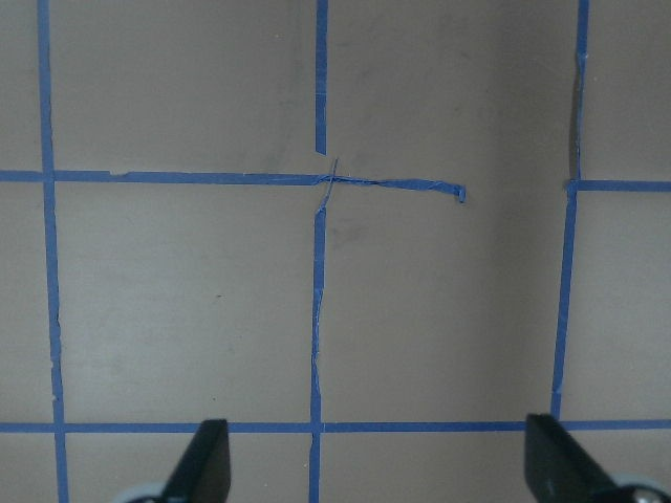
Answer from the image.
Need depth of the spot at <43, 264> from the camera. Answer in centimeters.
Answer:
43.9 centimeters
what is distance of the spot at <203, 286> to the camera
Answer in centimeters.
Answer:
44.9 centimeters
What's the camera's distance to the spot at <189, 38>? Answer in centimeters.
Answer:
42.2 centimeters
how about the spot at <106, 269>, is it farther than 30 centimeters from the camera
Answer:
yes
